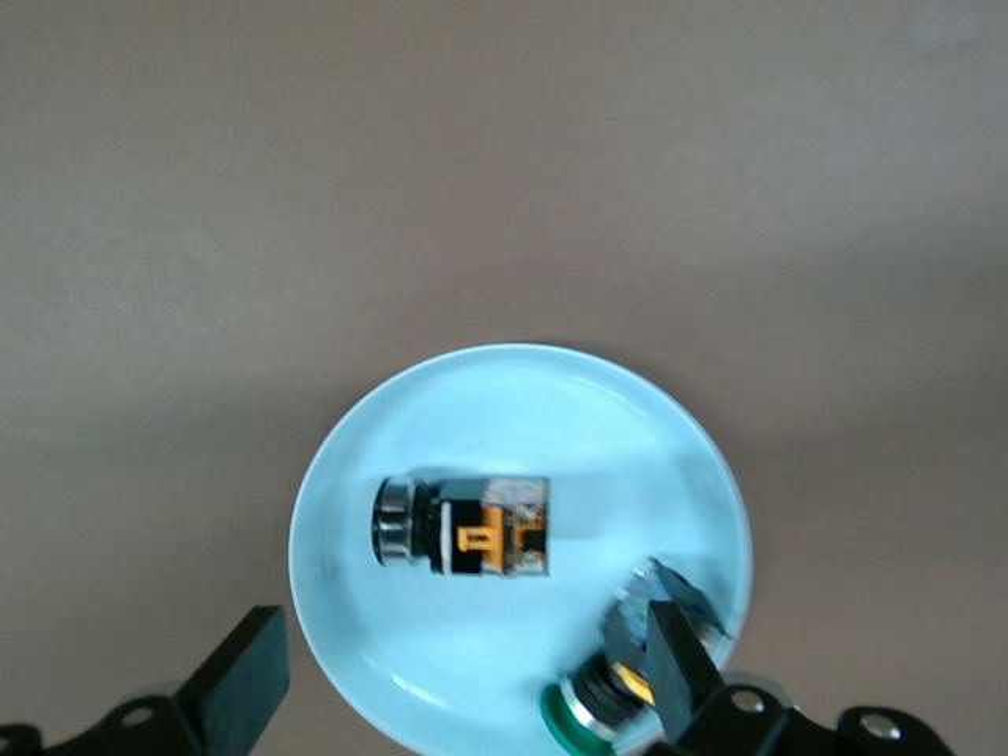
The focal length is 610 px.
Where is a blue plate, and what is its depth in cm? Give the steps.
Position in the image: (473, 392)
Edge pixels: (289, 550), (752, 550)
Size in pixels = 752 − 289 = 463 px
Real size ≈ 18.8 cm
Depth = focal length × real size / size in pixels = 610 × 18.8 / 463 = 24.8 cm
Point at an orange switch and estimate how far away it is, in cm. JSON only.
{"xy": [470, 534], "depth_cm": 22.5}
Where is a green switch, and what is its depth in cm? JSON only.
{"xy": [608, 701], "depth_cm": 24.2}
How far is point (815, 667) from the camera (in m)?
0.268
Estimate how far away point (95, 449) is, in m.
0.265
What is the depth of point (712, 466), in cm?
23.9
